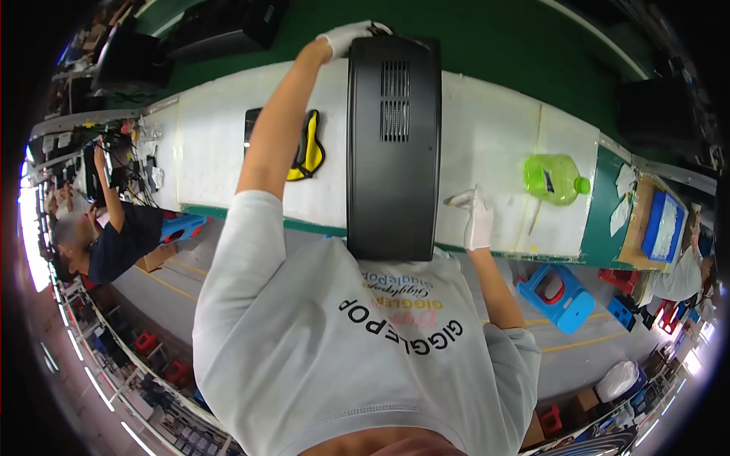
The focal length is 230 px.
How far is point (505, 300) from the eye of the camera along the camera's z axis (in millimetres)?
328

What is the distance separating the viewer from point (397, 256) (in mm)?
353

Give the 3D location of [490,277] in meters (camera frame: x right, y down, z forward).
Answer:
(0.186, 0.079, 0.342)

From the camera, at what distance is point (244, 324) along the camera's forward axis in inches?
6.35

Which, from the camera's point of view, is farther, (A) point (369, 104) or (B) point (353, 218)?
(B) point (353, 218)

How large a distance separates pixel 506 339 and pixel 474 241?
0.163m

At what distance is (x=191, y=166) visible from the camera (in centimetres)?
55.2

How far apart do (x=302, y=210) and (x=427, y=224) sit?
0.334m

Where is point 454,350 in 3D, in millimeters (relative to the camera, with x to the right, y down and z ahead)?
(83, 128, 214)

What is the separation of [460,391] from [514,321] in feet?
0.687

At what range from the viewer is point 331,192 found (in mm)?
533

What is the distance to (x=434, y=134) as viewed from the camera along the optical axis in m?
0.298

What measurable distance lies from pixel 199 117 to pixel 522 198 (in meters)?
0.950

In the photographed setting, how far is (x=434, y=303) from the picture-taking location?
0.852 feet

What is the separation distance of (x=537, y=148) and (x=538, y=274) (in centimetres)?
102.6

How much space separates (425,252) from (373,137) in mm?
186

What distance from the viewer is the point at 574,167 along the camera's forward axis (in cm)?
33.3

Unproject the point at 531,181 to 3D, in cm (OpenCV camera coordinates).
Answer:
(35.4, -10.9, 43.9)

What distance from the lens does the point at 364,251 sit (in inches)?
13.99
